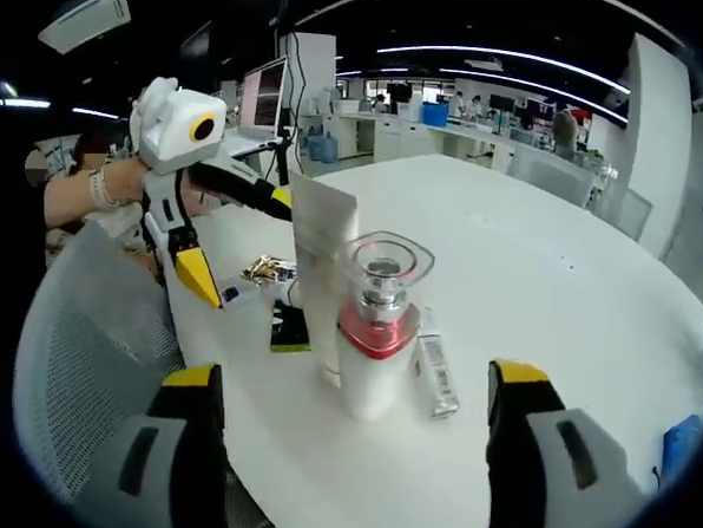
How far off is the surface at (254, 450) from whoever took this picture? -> Somewhere near 160 mm.
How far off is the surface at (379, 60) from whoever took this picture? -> Somewhere near 4244 mm.
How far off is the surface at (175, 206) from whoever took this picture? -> Somewhere near 163 mm.
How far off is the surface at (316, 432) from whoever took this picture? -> Somewhere near 180 mm.
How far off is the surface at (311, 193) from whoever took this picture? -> Somewhere near 128 mm.
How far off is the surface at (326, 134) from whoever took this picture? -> Somewhere near 3450 mm.
